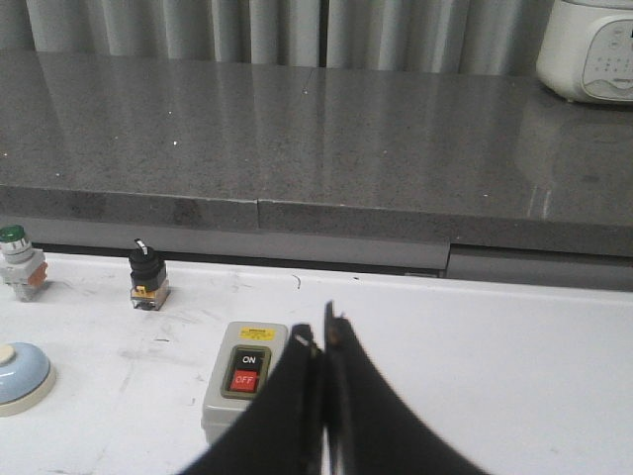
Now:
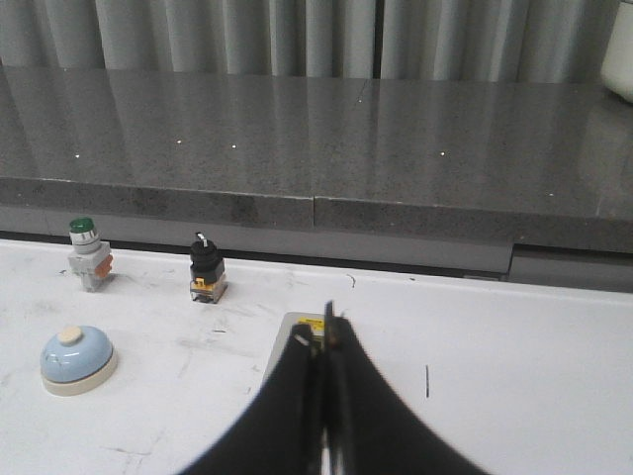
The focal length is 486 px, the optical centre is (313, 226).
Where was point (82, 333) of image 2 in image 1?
[15, 352]
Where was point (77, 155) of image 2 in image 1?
[5, 154]
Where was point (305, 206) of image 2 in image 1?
[249, 209]
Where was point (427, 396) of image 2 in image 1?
hidden
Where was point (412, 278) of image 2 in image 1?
[356, 277]
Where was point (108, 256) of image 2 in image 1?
[42, 264]
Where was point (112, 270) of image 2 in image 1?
[47, 278]
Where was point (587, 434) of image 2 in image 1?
[515, 429]
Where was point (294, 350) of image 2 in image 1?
on the gripper
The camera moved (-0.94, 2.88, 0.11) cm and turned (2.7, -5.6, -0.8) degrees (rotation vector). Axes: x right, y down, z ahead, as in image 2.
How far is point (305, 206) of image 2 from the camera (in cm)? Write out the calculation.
In image 1: (249, 209)
Lens distortion: small
Without the rotation = (249, 209) rotated by (-2.7, 5.6, 0.8) degrees = (297, 231)
Parallax in y = 231 − 206 = 25 px
Pixels from centre = 231 − 226 = 5 px
Depth = (focal length × move down − pixels from centre × move ahead) ÷ parallax = (486 × 2.88 − 5 × 0.11) ÷ 25 = (1399.68 − 0.55) ÷ 25 = 1399.13 ÷ 25 = 56.0 cm
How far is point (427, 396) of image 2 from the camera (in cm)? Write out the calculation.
In image 1: hidden, so can't triangulate
Depth by eye ≈ 42.0 cm
